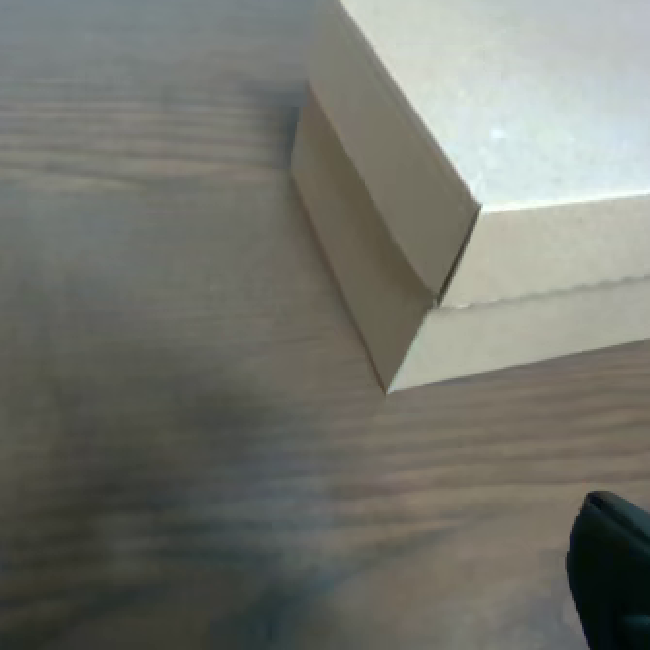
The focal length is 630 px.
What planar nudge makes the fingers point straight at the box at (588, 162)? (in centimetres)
right 9.3 cm, up 2.8 cm
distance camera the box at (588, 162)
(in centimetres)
18.6 cm
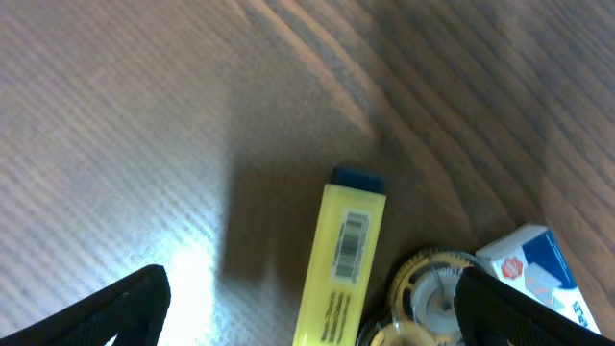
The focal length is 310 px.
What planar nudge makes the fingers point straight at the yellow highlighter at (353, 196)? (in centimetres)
right 1.8 cm, up 0.9 cm
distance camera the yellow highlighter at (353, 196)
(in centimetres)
12.5 cm
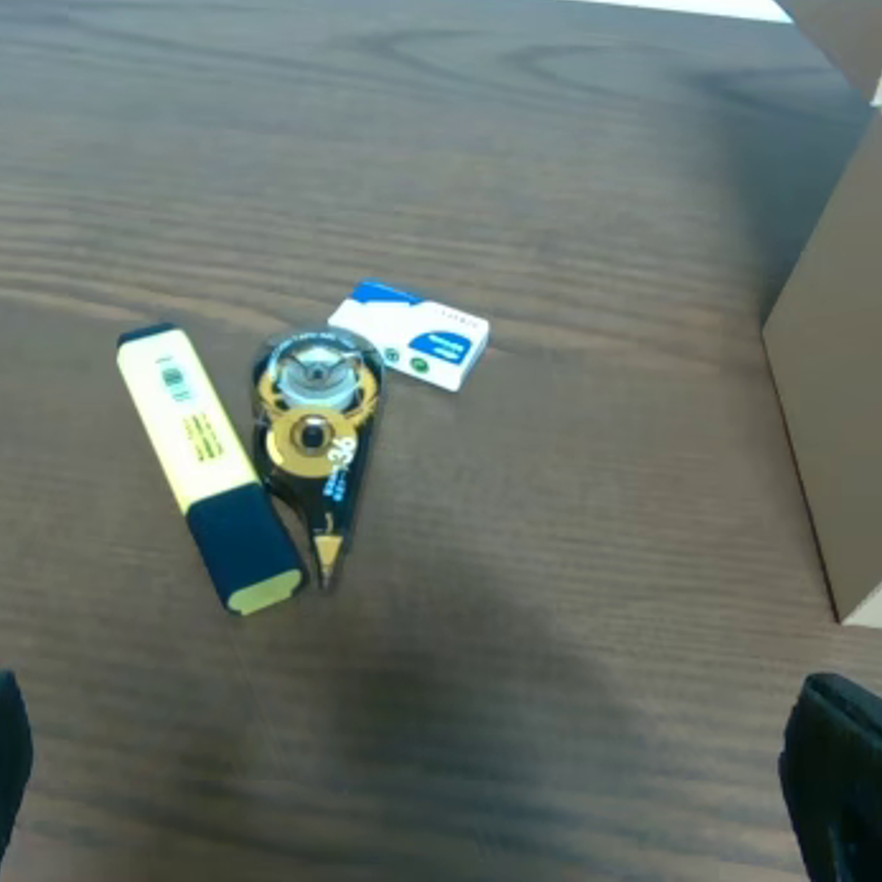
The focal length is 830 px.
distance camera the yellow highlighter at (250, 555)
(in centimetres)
23.5 cm
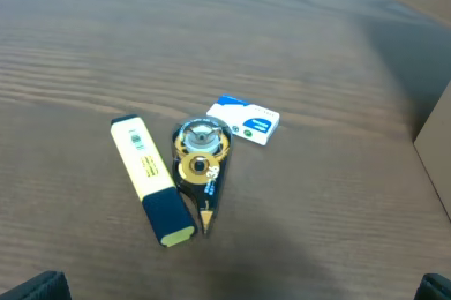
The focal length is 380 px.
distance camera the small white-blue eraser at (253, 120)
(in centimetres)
30.0 cm
